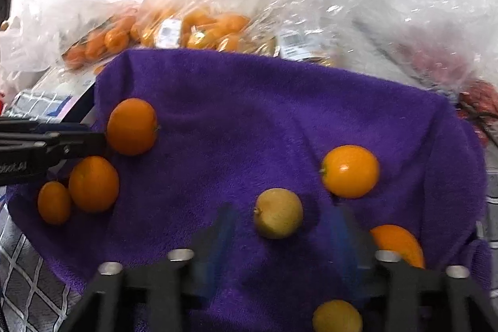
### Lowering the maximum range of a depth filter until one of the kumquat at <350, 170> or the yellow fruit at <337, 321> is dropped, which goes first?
the kumquat

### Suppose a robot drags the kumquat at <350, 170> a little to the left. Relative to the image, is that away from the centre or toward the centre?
toward the centre

